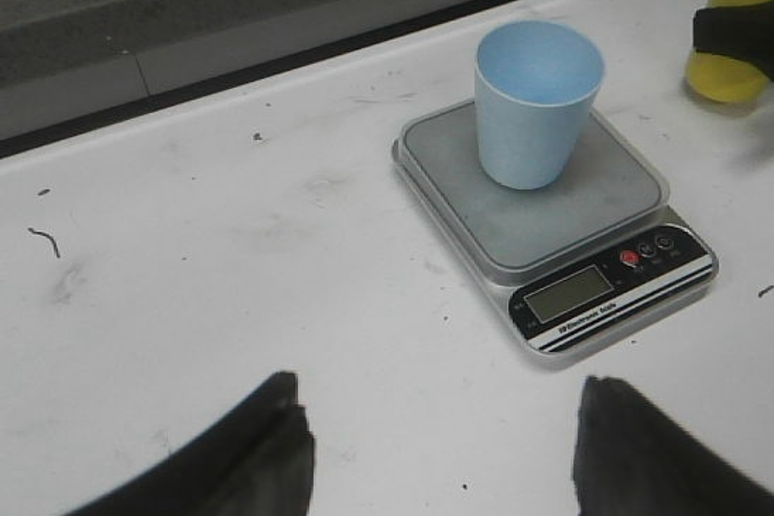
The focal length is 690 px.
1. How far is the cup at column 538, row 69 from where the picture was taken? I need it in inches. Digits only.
17.1
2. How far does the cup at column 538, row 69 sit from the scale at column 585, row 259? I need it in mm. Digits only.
122
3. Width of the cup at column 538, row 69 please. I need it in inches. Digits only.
2.6
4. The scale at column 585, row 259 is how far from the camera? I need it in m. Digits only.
0.436
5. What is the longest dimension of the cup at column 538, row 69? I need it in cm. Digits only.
9.9
